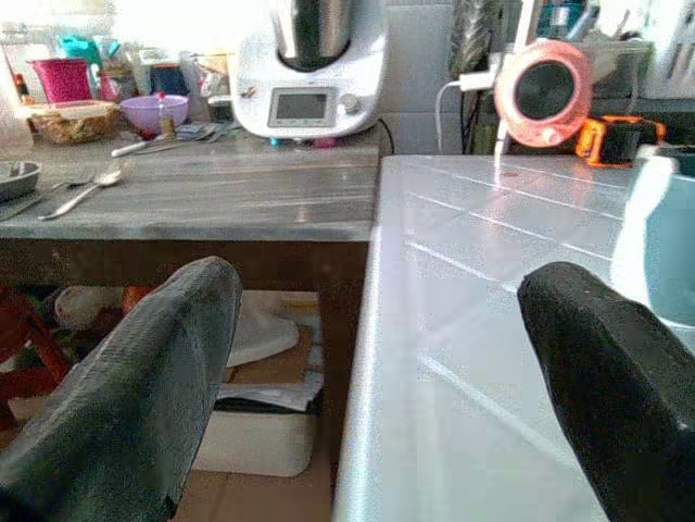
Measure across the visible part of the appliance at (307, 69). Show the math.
Physical size: about 28.9 cm
Endpoints: (230, 69), (383, 69)
Size in the image = 383 - 230 = 153 px
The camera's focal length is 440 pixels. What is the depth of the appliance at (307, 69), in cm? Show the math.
Distance = focal length * physical size / size in the image = 440 * 28.9 / 153 = 83.1 cm
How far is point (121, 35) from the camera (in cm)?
100.6
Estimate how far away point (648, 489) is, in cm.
6.2
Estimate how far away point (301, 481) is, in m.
0.960
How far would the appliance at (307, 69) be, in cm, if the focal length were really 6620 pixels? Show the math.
Distance = focal length * physical size / size in the image = 6620 * 28.9 / 153 = 1250.4 cm
